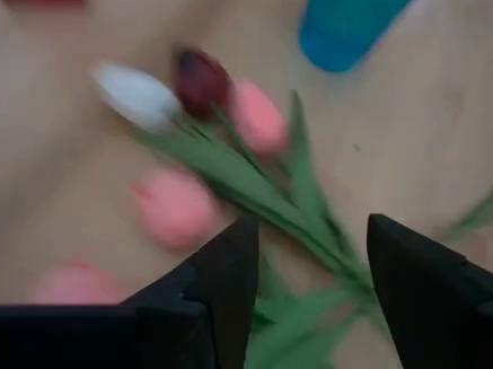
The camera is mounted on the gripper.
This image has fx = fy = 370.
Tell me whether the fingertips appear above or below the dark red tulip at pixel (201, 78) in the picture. Below.
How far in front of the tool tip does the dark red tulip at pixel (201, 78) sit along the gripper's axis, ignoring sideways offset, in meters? Approximately 0.128 meters.
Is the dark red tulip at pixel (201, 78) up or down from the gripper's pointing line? Up.
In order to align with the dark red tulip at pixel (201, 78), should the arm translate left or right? Left.
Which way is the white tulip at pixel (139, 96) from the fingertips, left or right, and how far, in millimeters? Left by 92 millimeters.
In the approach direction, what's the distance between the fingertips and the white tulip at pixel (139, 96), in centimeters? Approximately 11.2 centimeters.
